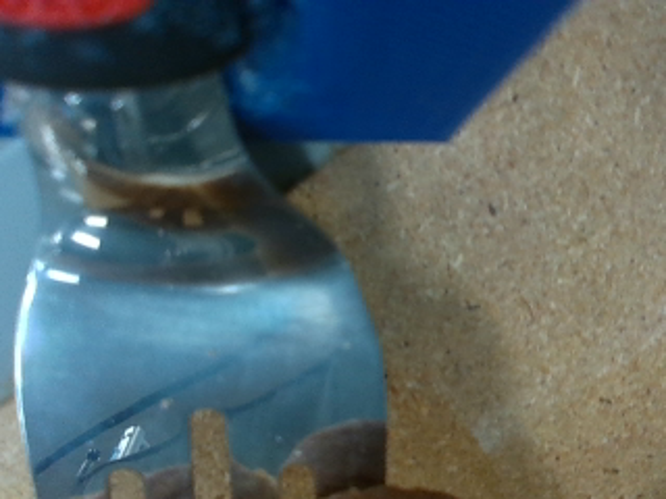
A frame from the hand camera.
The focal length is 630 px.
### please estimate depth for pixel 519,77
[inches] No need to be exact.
Approximately 5 inches.

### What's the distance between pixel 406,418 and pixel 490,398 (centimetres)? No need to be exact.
About 2 centimetres.

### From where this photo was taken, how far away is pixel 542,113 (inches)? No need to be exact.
That's 5 inches.

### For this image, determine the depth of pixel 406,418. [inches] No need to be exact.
Estimated at 6 inches.

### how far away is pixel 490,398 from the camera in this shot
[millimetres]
Looks like 156 millimetres.

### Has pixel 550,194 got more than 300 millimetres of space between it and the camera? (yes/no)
No.

